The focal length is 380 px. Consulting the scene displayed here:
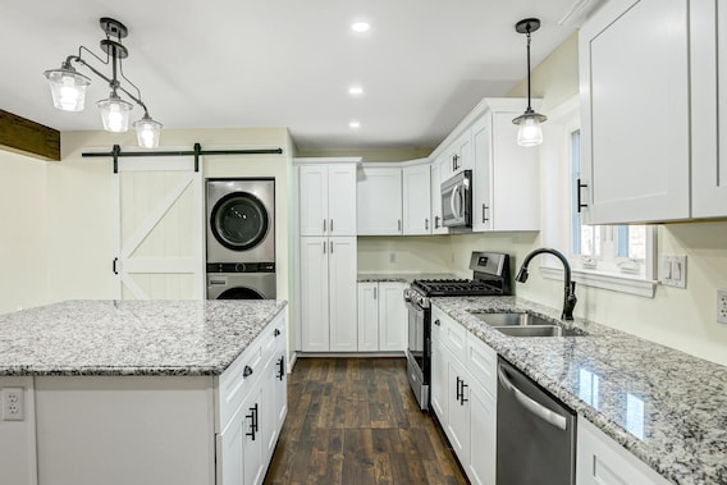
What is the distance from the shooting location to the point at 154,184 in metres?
3.93

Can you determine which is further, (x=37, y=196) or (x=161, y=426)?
(x=37, y=196)

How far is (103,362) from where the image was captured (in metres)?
1.29

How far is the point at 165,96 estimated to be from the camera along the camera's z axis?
3.04m

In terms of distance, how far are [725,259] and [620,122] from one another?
0.57 m

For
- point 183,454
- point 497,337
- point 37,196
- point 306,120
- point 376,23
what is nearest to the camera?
point 183,454

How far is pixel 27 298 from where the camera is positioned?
513 centimetres

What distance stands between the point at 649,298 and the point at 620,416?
0.92 meters

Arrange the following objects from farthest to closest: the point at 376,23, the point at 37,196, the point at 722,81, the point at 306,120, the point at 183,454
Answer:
the point at 37,196 → the point at 306,120 → the point at 376,23 → the point at 183,454 → the point at 722,81

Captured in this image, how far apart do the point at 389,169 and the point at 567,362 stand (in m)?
3.54

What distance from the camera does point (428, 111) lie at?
3.47 meters

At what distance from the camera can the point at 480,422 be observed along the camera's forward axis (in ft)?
5.92

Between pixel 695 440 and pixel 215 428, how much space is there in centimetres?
131

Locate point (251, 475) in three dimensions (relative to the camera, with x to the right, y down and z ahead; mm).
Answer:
(-499, 1037, 1694)

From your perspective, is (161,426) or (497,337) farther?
(497,337)

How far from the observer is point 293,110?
11.2ft

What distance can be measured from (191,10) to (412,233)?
3.18 meters

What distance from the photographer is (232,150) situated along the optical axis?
3.88 m

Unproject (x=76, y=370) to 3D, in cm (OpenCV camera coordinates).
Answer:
(-95, 42, 126)

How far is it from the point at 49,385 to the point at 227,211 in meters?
2.76

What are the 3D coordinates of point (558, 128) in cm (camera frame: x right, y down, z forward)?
(121, -70, 239)

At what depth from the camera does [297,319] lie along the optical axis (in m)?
4.26

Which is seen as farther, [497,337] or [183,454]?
[497,337]
